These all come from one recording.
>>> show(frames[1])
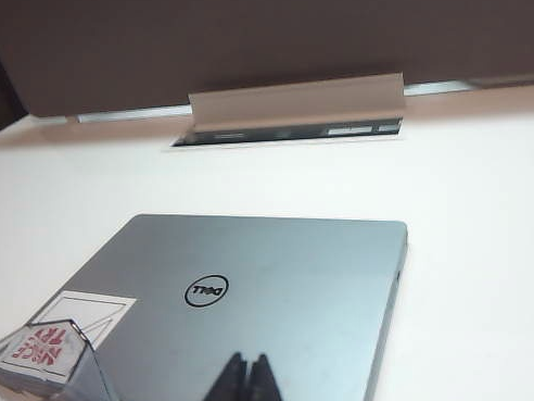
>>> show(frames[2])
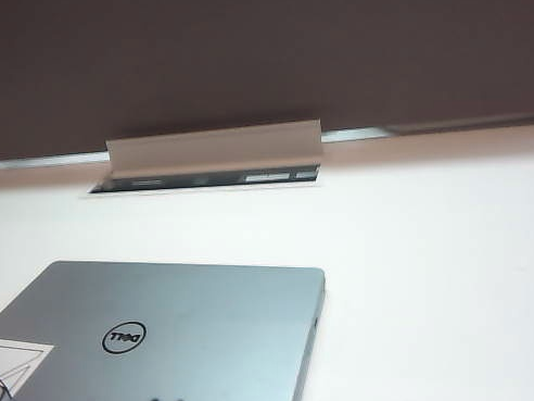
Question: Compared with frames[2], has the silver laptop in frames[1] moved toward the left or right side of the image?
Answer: right

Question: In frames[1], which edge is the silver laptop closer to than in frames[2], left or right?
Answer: right

